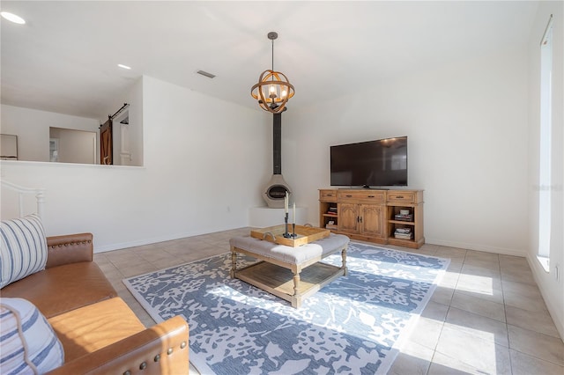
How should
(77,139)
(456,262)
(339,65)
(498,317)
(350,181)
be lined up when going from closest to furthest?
(498,317) < (456,262) < (339,65) < (350,181) < (77,139)

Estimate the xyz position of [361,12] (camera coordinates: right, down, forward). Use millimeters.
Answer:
(828, -1817, 2473)

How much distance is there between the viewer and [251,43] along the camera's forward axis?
300 cm

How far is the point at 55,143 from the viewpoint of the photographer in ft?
21.6

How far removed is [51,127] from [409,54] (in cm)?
782

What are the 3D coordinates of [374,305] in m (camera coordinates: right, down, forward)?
(0.76, 0.98, 1.97)

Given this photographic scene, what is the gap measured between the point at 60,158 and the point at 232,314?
7.76m

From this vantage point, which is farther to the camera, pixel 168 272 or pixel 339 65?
pixel 339 65

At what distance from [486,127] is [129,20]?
4.73 meters

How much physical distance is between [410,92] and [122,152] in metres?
5.74

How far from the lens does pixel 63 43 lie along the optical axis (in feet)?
9.87

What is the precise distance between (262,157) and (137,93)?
285cm

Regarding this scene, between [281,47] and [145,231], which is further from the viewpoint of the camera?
[145,231]

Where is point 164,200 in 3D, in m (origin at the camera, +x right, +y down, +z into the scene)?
(-2.10, 0.23, 4.25)

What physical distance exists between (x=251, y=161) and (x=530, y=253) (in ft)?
16.0

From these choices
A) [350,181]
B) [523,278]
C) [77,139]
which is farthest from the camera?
[77,139]

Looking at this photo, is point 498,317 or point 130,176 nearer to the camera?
point 498,317

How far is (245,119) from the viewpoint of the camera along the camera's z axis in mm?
5559

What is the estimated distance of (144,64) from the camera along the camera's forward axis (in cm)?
357

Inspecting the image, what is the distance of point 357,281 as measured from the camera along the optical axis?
2.44m

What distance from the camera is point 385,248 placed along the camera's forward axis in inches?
140

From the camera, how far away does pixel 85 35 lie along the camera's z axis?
2.85m

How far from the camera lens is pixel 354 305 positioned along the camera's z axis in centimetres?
197
